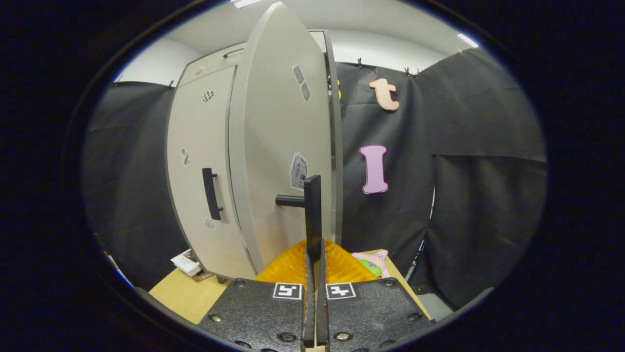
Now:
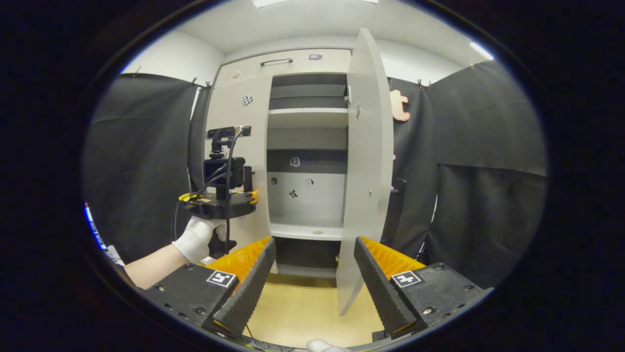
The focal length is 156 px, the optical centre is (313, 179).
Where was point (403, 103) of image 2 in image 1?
[391, 92]
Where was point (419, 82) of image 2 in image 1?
[406, 70]
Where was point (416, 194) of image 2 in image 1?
[411, 189]
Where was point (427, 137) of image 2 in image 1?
[420, 127]
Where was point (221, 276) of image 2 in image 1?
on the gripper
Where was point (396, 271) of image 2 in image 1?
on the gripper
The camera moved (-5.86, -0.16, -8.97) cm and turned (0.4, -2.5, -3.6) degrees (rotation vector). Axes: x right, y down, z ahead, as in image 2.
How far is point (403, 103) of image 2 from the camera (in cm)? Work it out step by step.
Match in image 1: (391, 92)
Lens distortion: too large to triangulate
Estimated depth ≈ 87.1 cm
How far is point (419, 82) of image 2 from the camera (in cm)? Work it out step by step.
Match in image 1: (406, 70)
Lens distortion: too large to triangulate
Estimated depth ≈ 82.2 cm
